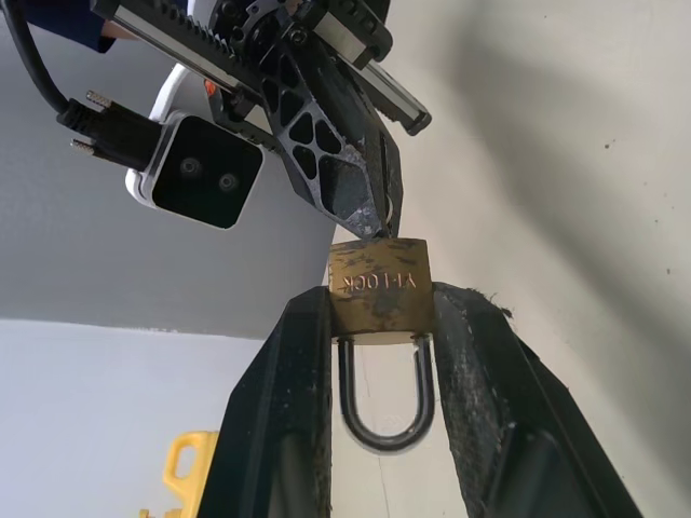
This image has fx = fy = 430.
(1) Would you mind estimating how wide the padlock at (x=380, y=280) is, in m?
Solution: Approx. 0.021 meters
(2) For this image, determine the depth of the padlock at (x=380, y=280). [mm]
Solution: Approx. 95 millimeters
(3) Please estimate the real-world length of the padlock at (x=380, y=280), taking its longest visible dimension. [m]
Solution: Approx. 0.048 meters
